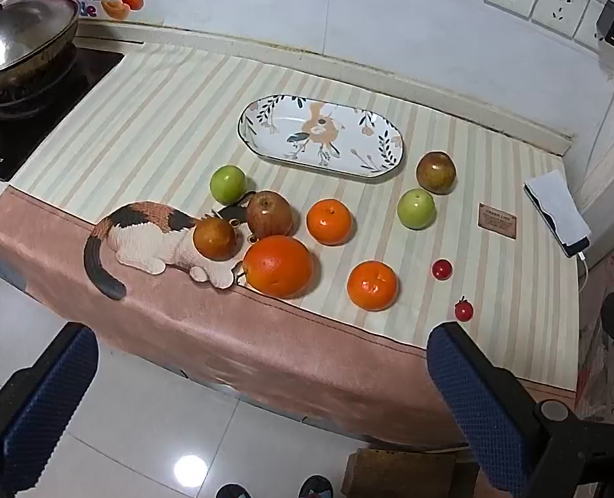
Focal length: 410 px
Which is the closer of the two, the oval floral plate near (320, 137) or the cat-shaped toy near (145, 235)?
the cat-shaped toy
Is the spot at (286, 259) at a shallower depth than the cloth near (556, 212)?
yes
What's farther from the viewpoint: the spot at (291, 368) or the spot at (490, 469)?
the spot at (291, 368)
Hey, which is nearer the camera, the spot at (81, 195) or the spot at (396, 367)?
the spot at (396, 367)
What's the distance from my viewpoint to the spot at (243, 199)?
roughly 59.8 cm
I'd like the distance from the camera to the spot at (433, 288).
roughly 55.3 cm
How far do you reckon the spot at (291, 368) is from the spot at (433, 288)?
roughly 22.7 cm
